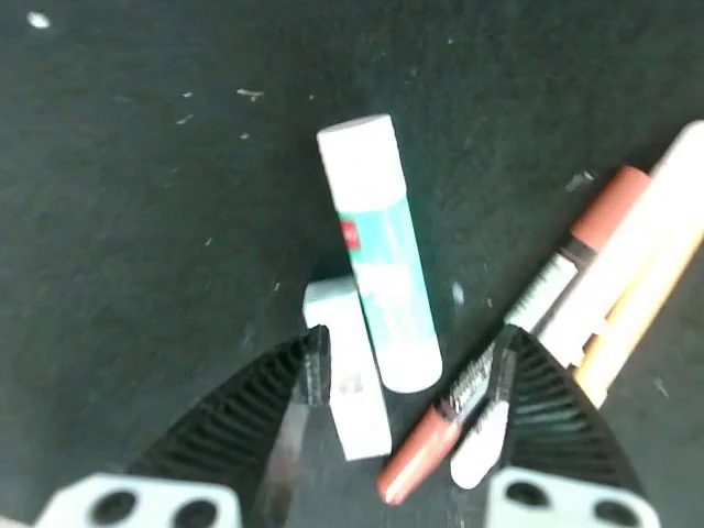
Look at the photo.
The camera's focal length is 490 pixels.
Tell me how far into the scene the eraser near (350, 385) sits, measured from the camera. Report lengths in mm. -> ~161 mm
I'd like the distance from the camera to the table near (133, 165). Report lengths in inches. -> ~5.8 in
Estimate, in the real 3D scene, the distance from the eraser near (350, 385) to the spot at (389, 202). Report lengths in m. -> ~0.062 m
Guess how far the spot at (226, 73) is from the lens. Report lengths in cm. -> ~14.1 cm
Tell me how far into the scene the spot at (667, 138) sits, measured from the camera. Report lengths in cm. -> ~16.3 cm
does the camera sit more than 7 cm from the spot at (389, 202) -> yep
